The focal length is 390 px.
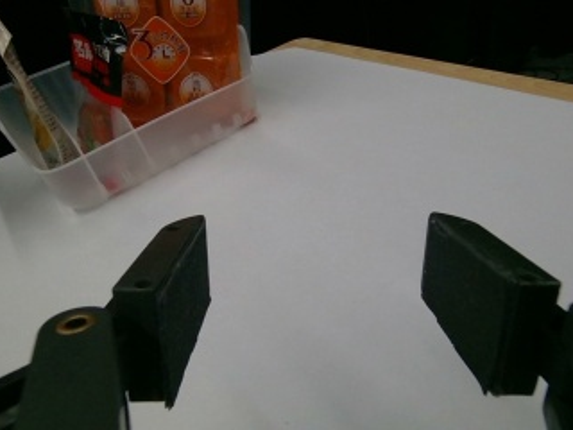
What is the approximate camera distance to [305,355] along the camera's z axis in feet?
0.666

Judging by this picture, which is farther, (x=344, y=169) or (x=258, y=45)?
(x=258, y=45)

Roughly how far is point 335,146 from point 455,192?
0.118 metres

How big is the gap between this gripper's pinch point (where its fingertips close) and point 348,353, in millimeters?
111

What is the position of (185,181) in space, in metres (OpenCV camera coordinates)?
(-0.093, -0.030, 0.357)

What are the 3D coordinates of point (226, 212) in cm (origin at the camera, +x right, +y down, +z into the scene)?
(-4.8, -0.2, 30.9)

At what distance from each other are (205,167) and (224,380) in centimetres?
21.7

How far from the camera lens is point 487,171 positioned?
0.288 metres

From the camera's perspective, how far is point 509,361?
0.233ft

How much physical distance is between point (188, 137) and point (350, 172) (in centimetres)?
16.3

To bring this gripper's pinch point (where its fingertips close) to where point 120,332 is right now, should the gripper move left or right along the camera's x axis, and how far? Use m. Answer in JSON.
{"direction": "left", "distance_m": 0.038}

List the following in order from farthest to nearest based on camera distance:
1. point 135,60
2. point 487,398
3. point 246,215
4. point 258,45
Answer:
point 258,45, point 135,60, point 246,215, point 487,398

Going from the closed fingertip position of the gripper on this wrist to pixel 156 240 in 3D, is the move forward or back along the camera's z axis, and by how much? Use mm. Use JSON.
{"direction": "back", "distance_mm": 24}

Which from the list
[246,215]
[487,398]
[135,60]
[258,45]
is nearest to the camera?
[487,398]

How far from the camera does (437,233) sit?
9.4 centimetres

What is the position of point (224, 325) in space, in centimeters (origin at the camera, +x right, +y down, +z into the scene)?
(-3.6, 6.4, 22.8)

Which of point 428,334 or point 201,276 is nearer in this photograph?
point 201,276

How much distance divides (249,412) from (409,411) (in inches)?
2.91

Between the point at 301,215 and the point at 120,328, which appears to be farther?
the point at 301,215

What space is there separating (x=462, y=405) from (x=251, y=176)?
235mm

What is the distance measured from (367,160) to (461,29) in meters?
1.400

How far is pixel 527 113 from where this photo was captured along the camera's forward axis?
335 mm

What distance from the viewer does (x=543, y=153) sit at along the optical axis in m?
0.291

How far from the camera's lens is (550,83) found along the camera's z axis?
0.397 m

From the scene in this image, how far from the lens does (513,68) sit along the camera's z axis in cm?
170.2

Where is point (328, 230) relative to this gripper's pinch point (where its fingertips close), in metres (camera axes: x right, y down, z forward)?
(0.021, 0.004, 0.159)

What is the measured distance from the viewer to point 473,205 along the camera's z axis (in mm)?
264
